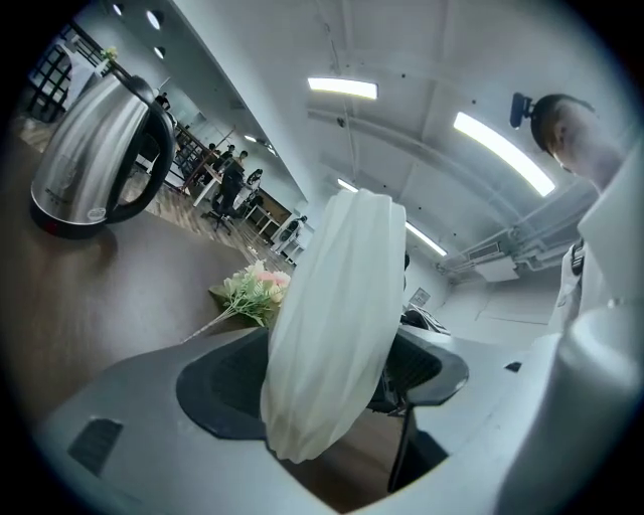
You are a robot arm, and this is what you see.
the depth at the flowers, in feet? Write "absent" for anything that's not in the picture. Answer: 0.9
